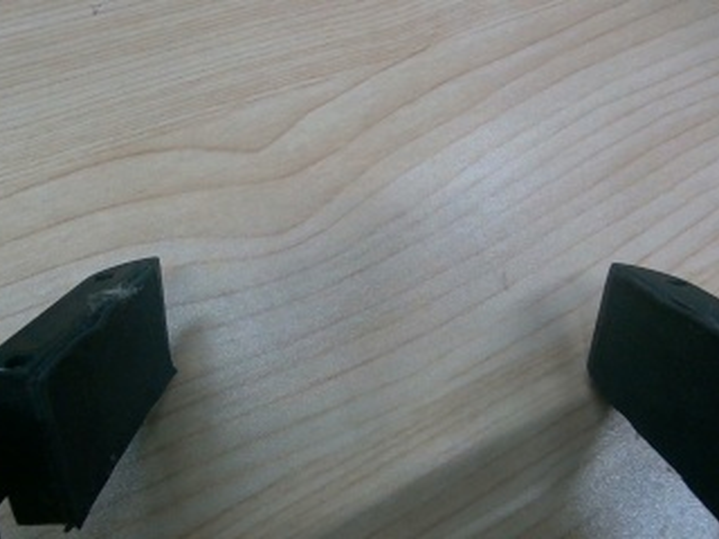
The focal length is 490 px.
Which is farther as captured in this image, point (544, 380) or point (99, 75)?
point (99, 75)

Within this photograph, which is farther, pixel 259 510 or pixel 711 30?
pixel 711 30

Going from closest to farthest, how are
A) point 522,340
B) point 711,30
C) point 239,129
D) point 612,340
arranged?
point 612,340
point 522,340
point 239,129
point 711,30

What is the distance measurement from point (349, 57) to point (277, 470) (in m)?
0.111

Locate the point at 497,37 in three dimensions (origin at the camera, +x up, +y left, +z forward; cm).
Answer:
(6.9, -4.1, 14.6)

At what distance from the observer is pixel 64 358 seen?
6.1 centimetres

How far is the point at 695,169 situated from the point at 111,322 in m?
0.139

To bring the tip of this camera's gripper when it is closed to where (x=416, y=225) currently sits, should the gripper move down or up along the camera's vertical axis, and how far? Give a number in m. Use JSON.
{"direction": "up", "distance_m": 0.018}

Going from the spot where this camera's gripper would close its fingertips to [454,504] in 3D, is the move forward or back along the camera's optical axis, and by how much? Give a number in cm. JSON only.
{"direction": "back", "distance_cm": 2.3}

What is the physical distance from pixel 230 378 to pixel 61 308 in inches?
1.46

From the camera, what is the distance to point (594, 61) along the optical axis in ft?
0.468

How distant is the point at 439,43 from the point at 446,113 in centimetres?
2.7

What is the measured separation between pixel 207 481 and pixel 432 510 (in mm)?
42

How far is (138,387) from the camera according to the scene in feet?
0.257

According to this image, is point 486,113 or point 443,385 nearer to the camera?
point 443,385

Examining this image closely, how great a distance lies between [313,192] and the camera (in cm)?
11.9

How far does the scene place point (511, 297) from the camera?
0.359 ft

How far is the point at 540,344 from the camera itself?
0.105 m

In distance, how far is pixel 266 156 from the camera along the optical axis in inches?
4.85

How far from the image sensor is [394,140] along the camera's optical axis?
0.127 metres

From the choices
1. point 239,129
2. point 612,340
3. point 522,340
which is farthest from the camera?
point 239,129

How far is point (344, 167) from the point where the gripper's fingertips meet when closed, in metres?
0.035

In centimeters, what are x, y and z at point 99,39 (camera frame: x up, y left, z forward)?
(6.8, 7.6, 13.9)

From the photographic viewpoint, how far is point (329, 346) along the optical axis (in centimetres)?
10.3

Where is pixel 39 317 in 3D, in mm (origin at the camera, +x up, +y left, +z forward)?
(-7, 47, 68)

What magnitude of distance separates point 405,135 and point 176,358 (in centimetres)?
7.8

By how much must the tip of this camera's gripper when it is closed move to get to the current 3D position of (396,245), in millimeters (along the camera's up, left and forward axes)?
(13, -5, 0)
